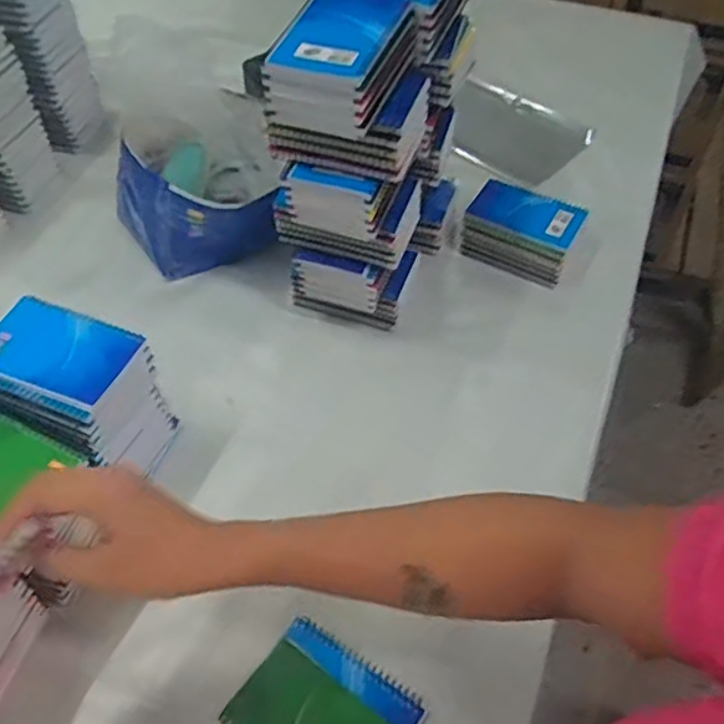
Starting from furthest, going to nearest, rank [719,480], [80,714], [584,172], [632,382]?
[632,382]
[719,480]
[584,172]
[80,714]

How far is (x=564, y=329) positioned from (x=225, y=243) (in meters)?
0.428

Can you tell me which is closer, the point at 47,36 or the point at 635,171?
the point at 47,36

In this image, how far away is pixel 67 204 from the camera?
1.008m

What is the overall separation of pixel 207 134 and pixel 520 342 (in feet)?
1.554

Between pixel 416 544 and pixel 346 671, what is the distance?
0.215 m

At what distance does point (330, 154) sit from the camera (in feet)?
2.213

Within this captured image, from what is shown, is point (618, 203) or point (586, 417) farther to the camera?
point (618, 203)

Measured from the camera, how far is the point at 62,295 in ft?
2.941

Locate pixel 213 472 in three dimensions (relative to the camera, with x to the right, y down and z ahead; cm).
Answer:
(-15.6, 11.5, 76.7)

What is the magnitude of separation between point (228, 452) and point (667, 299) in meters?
1.841

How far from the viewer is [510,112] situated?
115.0 centimetres

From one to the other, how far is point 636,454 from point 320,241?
4.956 ft

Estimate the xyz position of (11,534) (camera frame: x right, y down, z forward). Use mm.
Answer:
(-196, 96, 409)

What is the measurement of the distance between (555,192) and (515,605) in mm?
852

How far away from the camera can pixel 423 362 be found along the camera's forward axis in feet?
2.870

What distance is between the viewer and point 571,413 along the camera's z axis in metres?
0.863

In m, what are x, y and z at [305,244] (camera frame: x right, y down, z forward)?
(-0.060, -0.125, 0.778)

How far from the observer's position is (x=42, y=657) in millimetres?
631

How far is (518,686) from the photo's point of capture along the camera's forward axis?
616 millimetres

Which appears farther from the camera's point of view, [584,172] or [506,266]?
[584,172]

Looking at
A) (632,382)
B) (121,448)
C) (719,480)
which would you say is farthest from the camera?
(632,382)

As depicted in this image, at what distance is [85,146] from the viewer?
107.8cm
